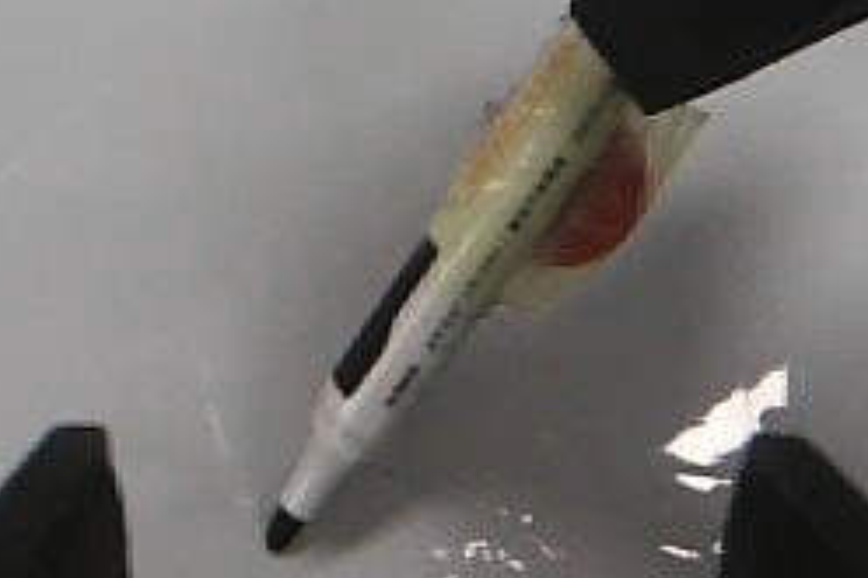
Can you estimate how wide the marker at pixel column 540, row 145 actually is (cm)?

1.4 cm

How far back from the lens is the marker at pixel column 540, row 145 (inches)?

10.1 in

